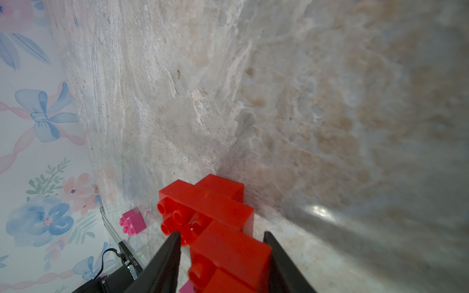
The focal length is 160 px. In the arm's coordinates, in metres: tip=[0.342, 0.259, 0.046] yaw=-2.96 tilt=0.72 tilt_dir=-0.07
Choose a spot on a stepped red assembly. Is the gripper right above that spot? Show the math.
Stepped red assembly: pixel (216, 202)
Going straight down, the gripper lands at: (255, 210)
Gap right in the picture: about -0.009 m
Gap up in the picture: about 0.018 m
Picture right, in the arm's axes = (cos(yaw), sin(yaw)) = (cos(-2.96), sin(-2.96)) = (-0.984, -0.181)
Picture up, in the arm's axes = (-sin(yaw), cos(yaw)) = (0.181, -0.984)
Move = gap right * picture right + gap up * picture up = -0.009 * (-0.984, -0.181) + 0.018 * (0.181, -0.984) = (0.012, -0.016) m
Goal = tip + move = (0.342, 0.259) + (0.012, -0.016) = (0.354, 0.243) m
Distance to move = sqrt(0.012^2 + (-0.016)^2) = 0.02000 m
Lined up (within 0.02 m)? 0.02000 >= 0.02, so no
